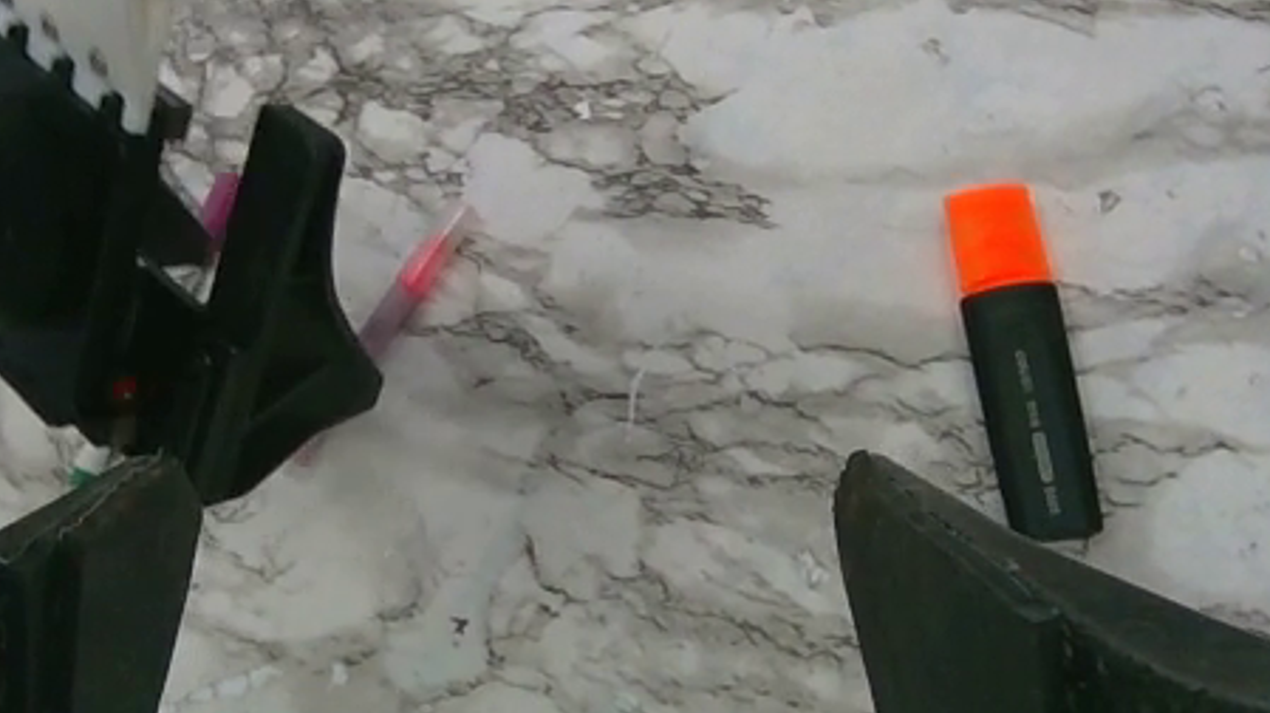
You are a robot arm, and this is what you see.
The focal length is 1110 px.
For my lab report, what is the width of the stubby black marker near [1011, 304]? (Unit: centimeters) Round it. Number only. 3
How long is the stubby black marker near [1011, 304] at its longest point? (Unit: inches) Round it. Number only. 4
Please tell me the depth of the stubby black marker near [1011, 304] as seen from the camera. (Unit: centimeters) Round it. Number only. 32
